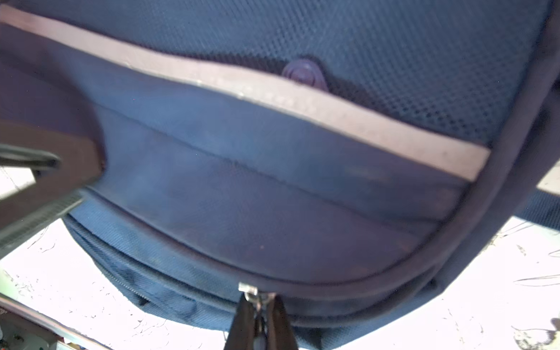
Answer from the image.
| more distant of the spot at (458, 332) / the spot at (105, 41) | the spot at (458, 332) |
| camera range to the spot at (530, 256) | 19.7 cm |
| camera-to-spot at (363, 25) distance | 7.2 cm |
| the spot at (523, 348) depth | 20.7 cm |
